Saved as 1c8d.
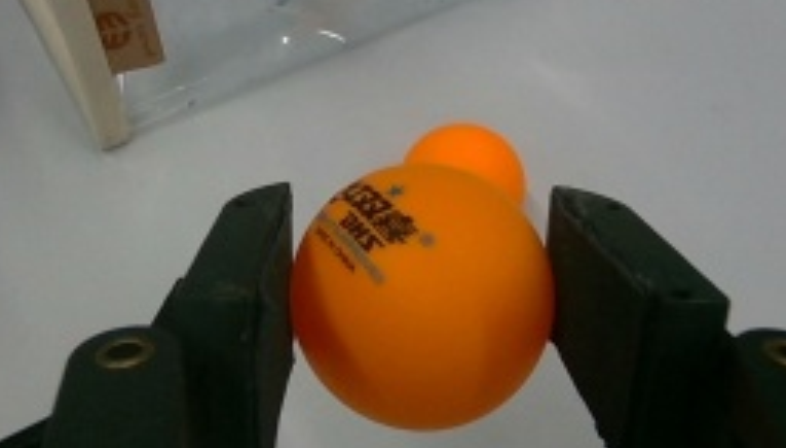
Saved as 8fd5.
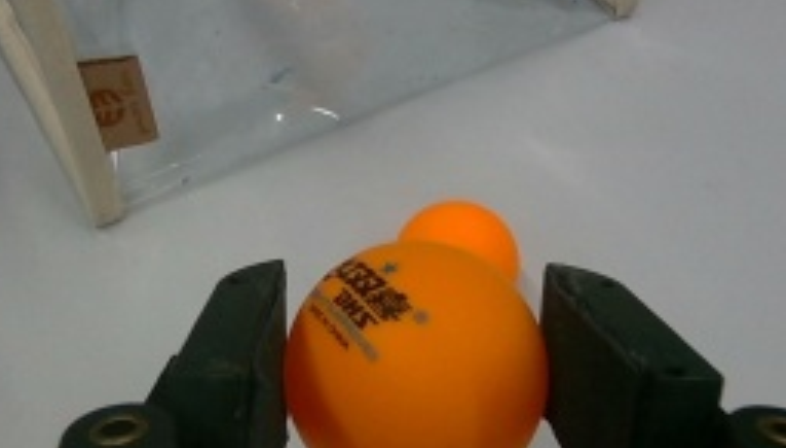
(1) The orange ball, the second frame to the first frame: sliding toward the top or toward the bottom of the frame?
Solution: toward the top
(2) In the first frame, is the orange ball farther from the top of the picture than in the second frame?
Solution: no
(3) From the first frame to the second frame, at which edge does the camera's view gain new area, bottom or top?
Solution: top
